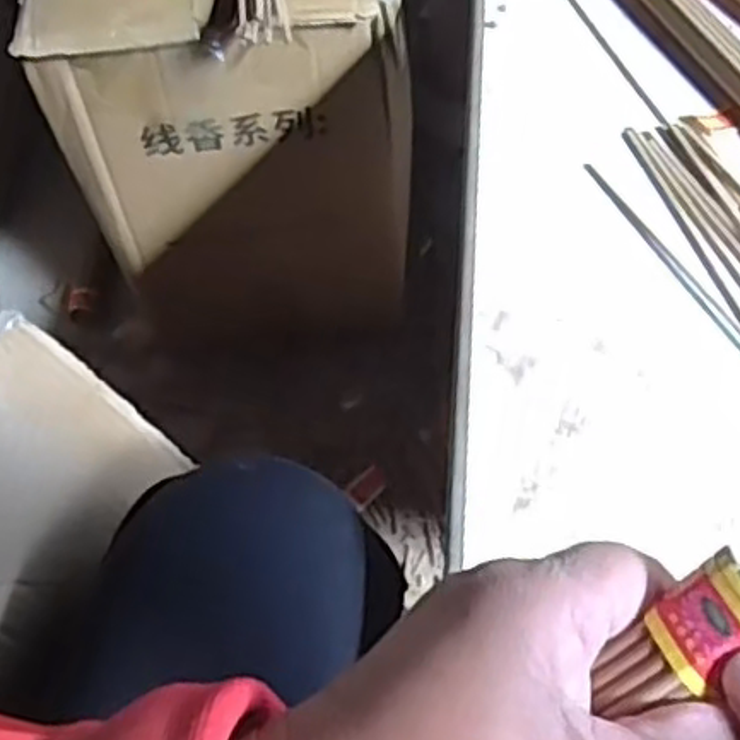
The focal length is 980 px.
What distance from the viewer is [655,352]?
1.581ft

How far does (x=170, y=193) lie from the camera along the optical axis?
2.616 feet

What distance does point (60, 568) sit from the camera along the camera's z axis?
20.72 inches

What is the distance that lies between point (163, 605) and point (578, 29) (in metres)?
0.41

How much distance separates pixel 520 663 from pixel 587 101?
434 millimetres

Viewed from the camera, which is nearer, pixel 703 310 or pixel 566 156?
pixel 703 310

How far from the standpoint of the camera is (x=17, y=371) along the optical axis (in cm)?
52.4

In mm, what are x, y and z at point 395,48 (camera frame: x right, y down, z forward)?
(19, -240, 714)

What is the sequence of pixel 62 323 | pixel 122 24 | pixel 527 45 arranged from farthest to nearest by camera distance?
1. pixel 62 323
2. pixel 122 24
3. pixel 527 45

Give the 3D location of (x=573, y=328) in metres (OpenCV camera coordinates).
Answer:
(0.101, -0.021, 0.491)

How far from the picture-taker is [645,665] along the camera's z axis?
222mm

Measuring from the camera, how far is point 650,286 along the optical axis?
0.50 meters

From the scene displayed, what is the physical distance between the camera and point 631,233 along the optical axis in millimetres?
516

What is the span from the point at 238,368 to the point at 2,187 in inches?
14.26

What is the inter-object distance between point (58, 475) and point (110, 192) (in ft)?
1.09

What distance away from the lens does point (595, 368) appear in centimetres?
47.8

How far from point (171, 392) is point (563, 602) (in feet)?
2.50

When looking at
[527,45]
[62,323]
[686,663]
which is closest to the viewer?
[686,663]

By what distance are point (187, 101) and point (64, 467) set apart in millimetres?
322

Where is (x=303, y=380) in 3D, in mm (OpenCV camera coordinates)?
(-64, 9, 946)

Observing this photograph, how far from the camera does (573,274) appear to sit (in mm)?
507

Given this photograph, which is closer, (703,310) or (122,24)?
(703,310)

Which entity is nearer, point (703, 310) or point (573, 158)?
point (703, 310)
